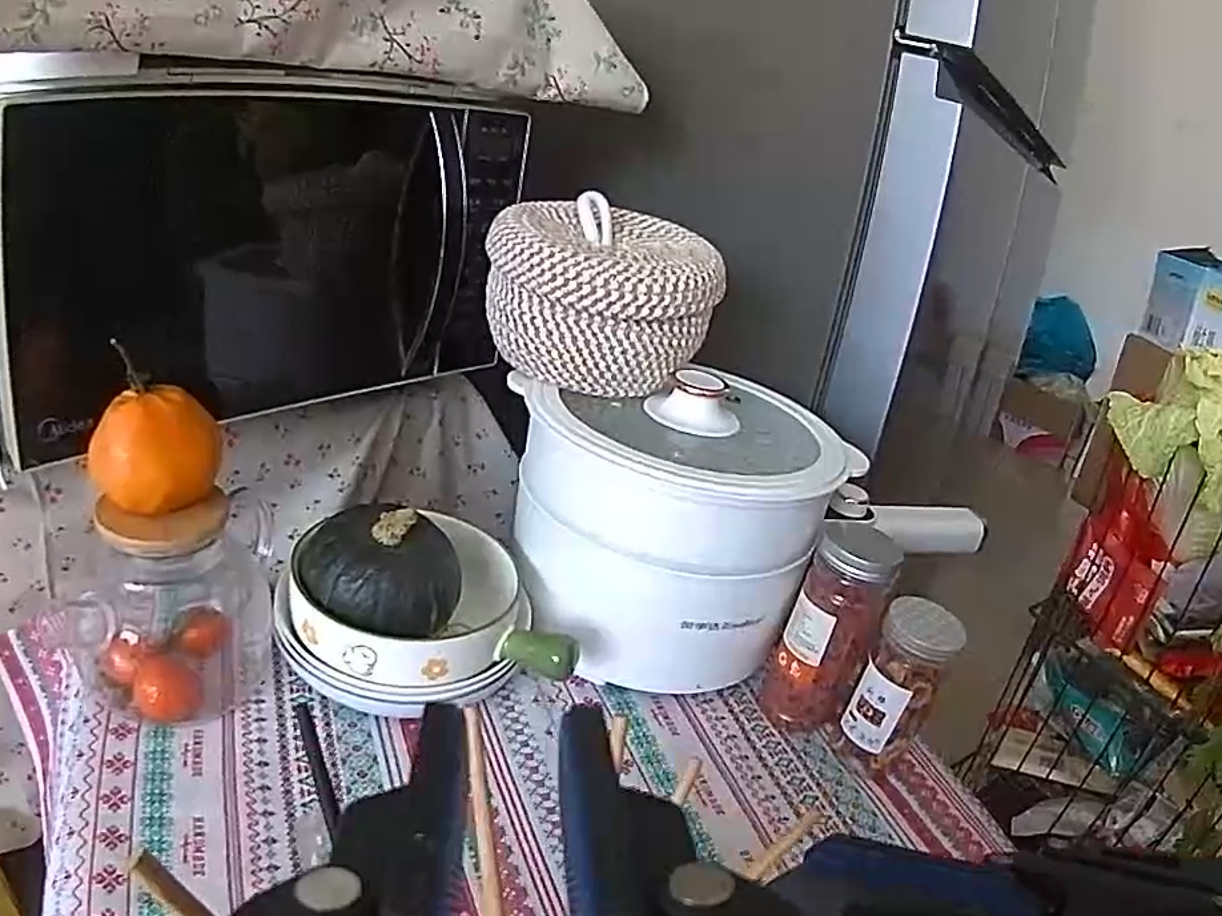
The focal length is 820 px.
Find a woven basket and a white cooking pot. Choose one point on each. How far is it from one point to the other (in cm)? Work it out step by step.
Woven basket: at (602, 301), depth ~ 48.9 cm
White cooking pot: at (668, 518), depth ~ 47.9 cm
Gap across the image ~ 13.8 cm
Depth gap = 48.9 - 47.9 = 1.0 cm
Straight-line distance = sqrt(gap across the image**2 + depth gap**2) = sqrt(13.8**2 + 1.0**2) = 13.8 cm
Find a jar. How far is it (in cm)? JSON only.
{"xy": [816, 655], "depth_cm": 51.6}
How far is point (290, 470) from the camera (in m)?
0.680
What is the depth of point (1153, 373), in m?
0.946
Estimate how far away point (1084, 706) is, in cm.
52.9
